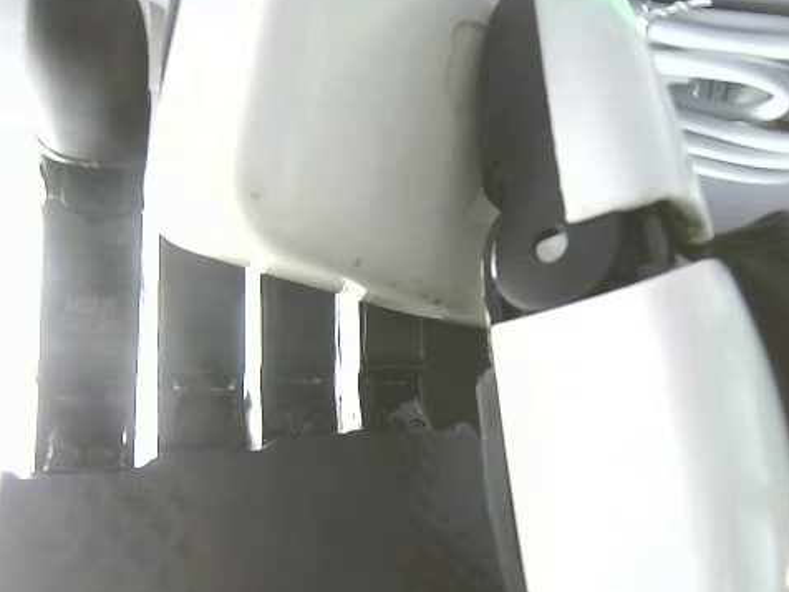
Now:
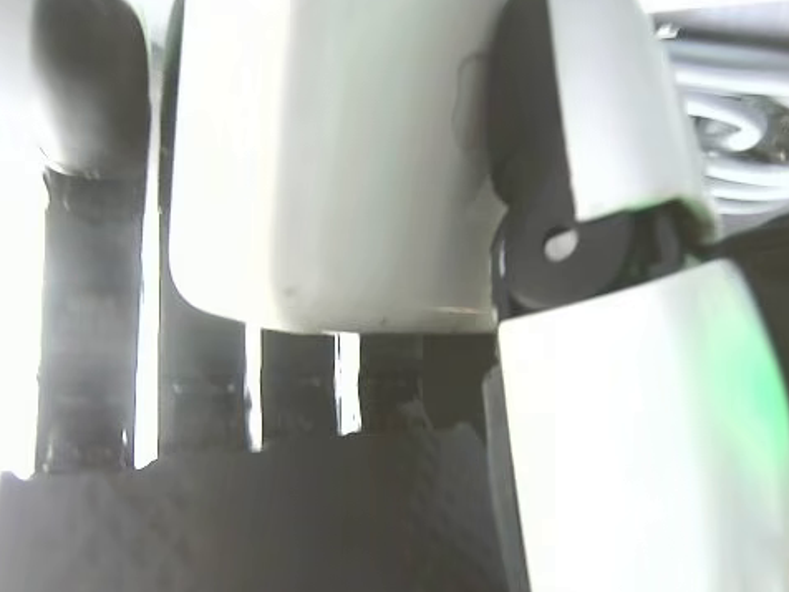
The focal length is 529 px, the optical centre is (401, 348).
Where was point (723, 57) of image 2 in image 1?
[754, 24]
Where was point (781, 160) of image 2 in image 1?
out of view
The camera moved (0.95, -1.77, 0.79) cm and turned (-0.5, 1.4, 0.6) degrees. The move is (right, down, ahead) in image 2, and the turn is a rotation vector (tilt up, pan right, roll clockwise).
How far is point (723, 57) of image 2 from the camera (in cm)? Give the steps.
Same point in image 1: (754, 24)
Lens distortion: too large to triangulate
Depth ≈ 15.7 cm
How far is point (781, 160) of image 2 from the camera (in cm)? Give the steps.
Same point in image 1: out of view, so can't triangulate
Depth ≈ 18.7 cm
